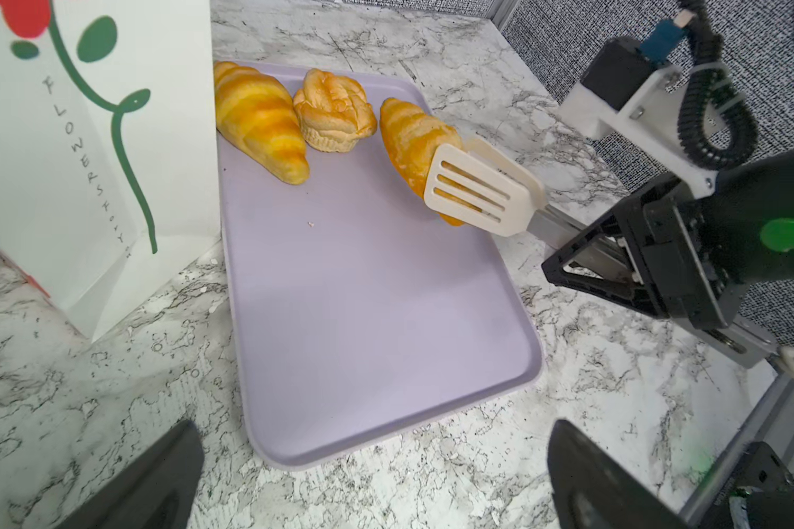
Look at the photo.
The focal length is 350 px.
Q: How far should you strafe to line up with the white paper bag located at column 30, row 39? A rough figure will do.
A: Relative to the jaws, the side-to-side position of the white paper bag located at column 30, row 39 is 0.11 m to the left.
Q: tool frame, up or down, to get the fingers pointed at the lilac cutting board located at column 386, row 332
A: To aim directly at the lilac cutting board located at column 386, row 332, the end effector must shift, in its own frame, down.
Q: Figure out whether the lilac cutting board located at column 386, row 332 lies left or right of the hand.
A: For alignment with the lilac cutting board located at column 386, row 332, the direction of travel is right.
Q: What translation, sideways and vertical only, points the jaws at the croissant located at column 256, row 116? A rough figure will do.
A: Getting the TCP in line with the croissant located at column 256, row 116 takes 0.10 m to the left and 0.04 m up.
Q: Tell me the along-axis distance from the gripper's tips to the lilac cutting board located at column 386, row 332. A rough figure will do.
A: The remaining forward travel before the fingers are even with the lilac cutting board located at column 386, row 332 is 0.18 m.
